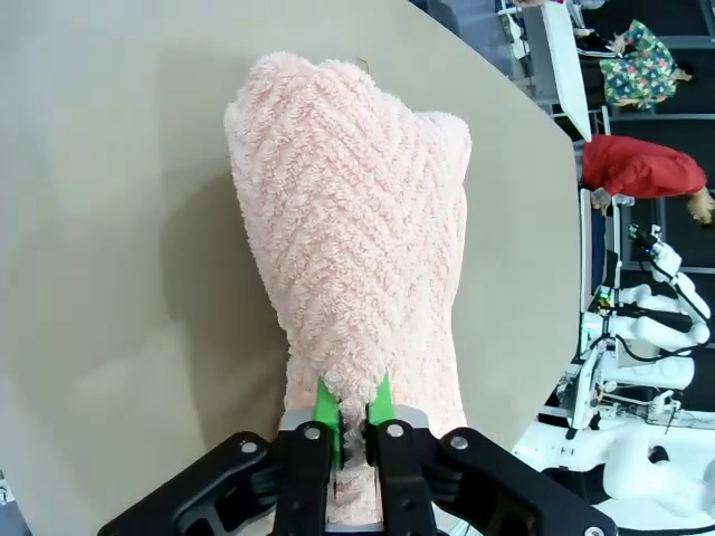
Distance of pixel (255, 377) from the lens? 222 mm
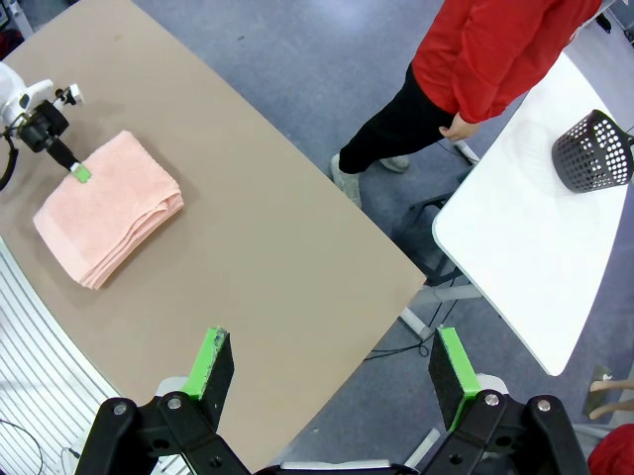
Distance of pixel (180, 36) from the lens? 1673 mm
